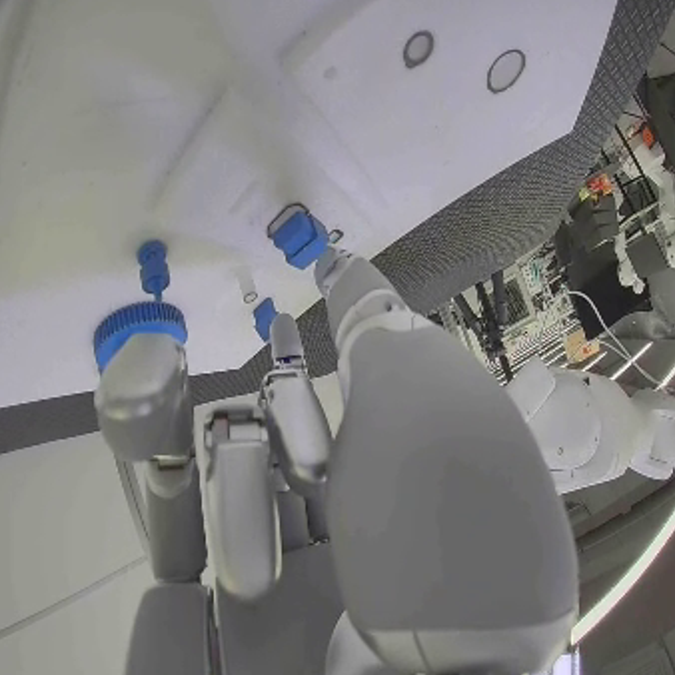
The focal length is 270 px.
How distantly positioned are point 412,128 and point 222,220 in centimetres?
9.6

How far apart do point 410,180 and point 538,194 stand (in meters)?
0.222

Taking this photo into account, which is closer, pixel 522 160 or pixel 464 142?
pixel 464 142

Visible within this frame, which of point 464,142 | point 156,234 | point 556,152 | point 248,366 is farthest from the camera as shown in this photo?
point 248,366

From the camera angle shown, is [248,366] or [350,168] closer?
[350,168]

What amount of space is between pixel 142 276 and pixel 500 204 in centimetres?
30.8

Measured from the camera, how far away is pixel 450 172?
159mm

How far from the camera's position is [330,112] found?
0.095 m

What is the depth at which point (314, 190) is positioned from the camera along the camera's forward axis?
0.130 m

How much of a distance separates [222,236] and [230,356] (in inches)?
6.71

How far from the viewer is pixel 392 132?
115 mm

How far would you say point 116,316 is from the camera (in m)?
0.127

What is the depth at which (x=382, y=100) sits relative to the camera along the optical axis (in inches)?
3.83

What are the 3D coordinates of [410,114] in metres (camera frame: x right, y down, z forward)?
(0.032, -0.083, 0.108)

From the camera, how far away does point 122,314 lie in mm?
129

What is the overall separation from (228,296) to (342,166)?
0.107 m

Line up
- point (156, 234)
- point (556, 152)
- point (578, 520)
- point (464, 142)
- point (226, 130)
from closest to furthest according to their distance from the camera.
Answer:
1. point (226, 130)
2. point (156, 234)
3. point (464, 142)
4. point (556, 152)
5. point (578, 520)

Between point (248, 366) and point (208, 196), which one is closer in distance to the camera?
point (208, 196)

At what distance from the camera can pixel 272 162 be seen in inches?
4.14

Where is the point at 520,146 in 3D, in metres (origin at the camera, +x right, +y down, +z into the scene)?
(0.127, -0.115, 0.152)

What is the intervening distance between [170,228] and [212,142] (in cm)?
4.1

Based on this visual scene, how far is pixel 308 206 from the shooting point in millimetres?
137

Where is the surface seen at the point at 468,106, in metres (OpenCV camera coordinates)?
(0.063, -0.096, 0.110)
